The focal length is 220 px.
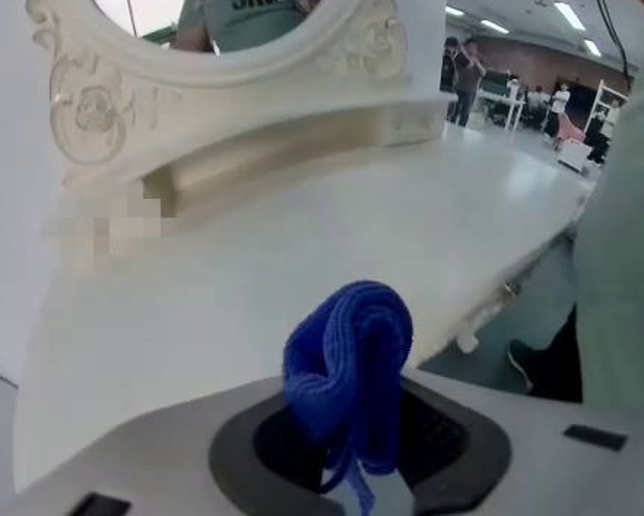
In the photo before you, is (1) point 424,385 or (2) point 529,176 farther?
(2) point 529,176

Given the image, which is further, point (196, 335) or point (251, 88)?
point (251, 88)

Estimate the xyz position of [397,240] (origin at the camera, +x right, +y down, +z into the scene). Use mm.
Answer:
(77, -18, 214)

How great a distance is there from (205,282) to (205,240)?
0.07 meters

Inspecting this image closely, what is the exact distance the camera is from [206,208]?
0.31m

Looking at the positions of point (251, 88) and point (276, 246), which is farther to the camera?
point (251, 88)

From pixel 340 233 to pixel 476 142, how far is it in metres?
0.41

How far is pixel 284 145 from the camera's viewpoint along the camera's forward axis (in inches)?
15.53

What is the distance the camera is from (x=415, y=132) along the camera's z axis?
363 mm

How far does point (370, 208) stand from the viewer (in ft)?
0.83

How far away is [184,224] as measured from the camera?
290mm

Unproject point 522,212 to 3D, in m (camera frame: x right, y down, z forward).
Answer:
(0.254, -0.060, 0.212)

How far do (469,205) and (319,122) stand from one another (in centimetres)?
31.5

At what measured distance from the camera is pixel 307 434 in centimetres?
7.5

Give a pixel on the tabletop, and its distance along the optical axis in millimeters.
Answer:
(326, 215), 256 millimeters

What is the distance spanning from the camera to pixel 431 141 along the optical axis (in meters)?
0.39

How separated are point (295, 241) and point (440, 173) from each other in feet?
0.80

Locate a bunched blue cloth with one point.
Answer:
(354, 367)

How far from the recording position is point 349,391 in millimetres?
72
